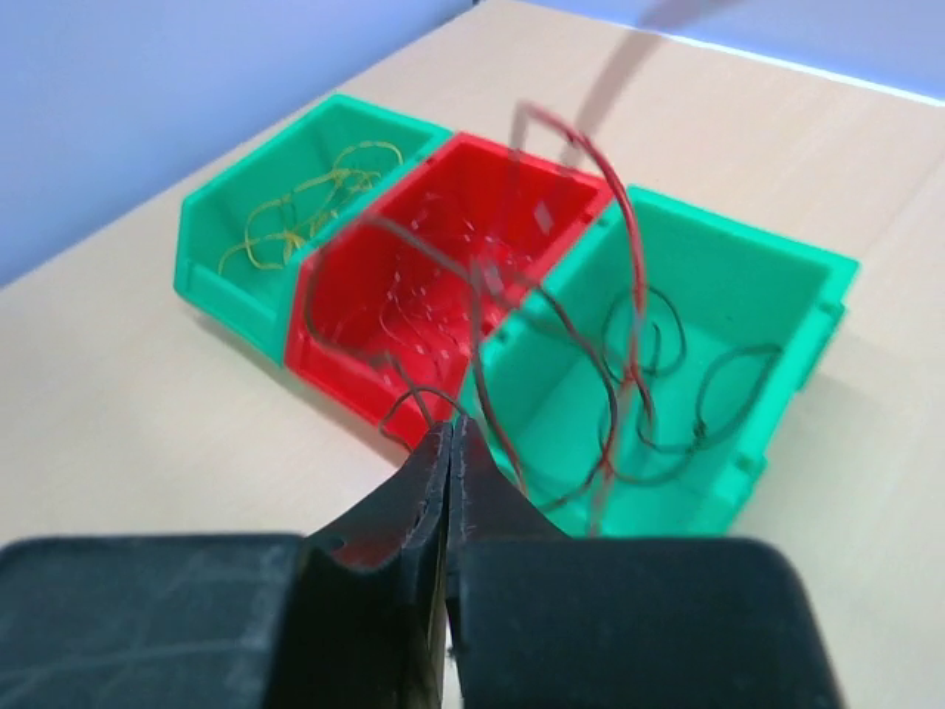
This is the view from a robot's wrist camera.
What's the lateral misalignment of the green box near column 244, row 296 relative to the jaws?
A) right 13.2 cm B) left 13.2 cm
B
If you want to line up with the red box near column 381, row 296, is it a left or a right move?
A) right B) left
B
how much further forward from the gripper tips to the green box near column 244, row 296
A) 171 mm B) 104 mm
A
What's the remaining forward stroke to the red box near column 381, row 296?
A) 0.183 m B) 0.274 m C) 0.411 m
A
